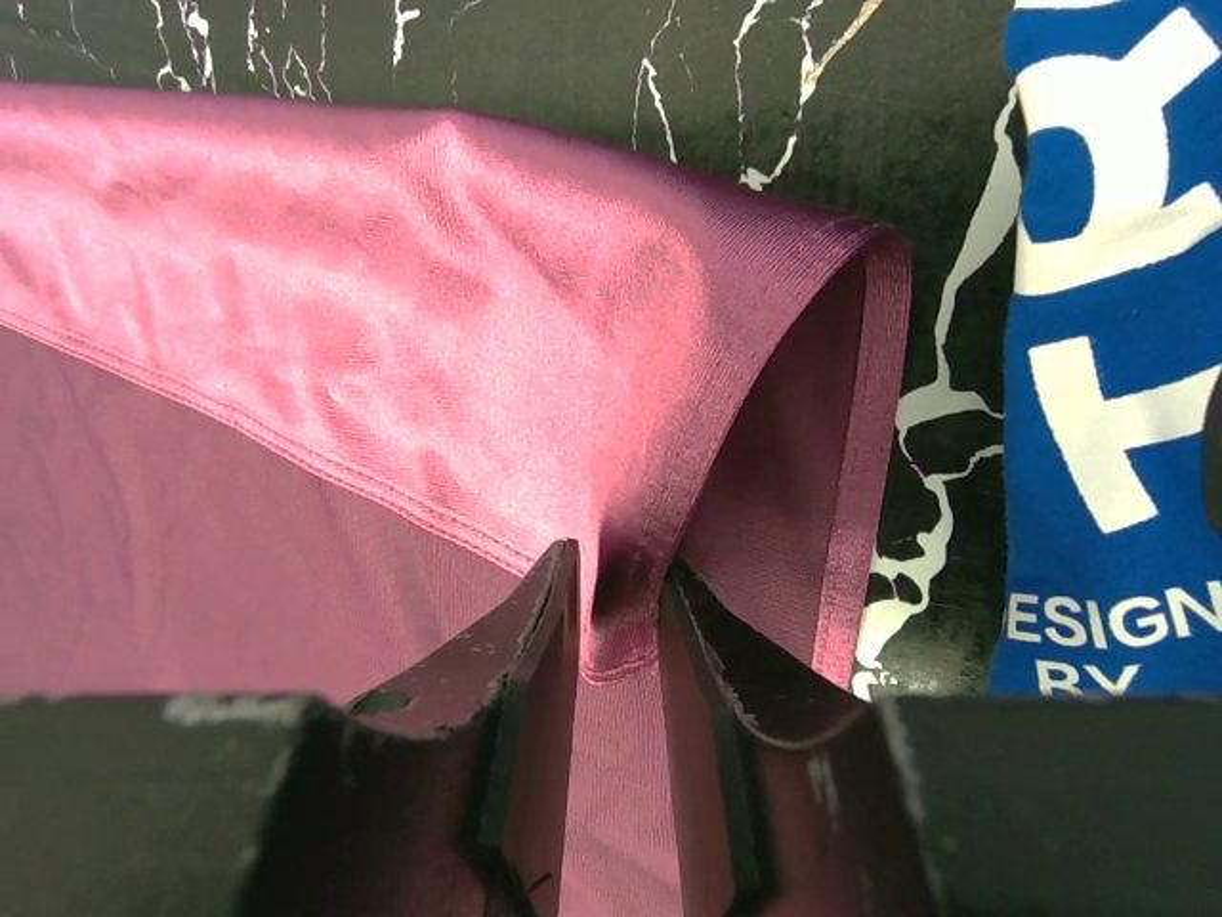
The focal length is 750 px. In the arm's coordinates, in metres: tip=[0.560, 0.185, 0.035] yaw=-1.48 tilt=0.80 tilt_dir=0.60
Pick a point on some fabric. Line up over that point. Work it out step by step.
Fabric: at (1114, 344)
Going straight down, the gripper lands at: (616, 560)
Gap right in the image ≈ 0.079 m
Gap up in the image ≈ 0.044 m
Image right, in the arm's axes = (cos(yaw), sin(yaw)) = (cos(-1.48), sin(-1.48)) = (0.091, -0.996)
Image up, in the arm's axes = (-sin(yaw), cos(yaw)) = (0.996, 0.091)
Move = gap right * image right + gap up * image up = 0.079 * (0.091, -0.996) + 0.044 * (0.996, 0.091) = (0.051, -0.075) m
Target = tip + move = (0.560, 0.185) + (0.051, -0.075) = (0.611, 0.110) m
Length of the move = sqrt(0.051^2 + (-0.075)^2) = 0.091 m
Already lined up (within 0.02 m)? 0.091 >= 0.02, so no
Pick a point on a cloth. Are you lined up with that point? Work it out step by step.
Cloth: at (340, 358)
Going straight down, the gripper lands at: (616, 560)
Gap right in the image ≈ -0.086 m
Gap up in the image ≈ 0.039 m
Image right, in the arm's axes = (cos(yaw), sin(yaw)) = (cos(-1.48), sin(-1.48)) = (0.091, -0.996)
Image up, in the arm's axes = (-sin(yaw), cos(yaw)) = (0.996, 0.091)
Move = gap right * image right + gap up * image up = -0.086 * (0.091, -0.996) + 0.039 * (0.996, 0.091) = (0.031, 0.089) m
Target = tip + move = (0.560, 0.185) + (0.031, 0.089) = (0.591, 0.274) m
Length of the move = sqrt(0.031^2 + 0.089^2) = 0.094 m
Lined up (within 0.02 m)? 0.094 >= 0.02, so no
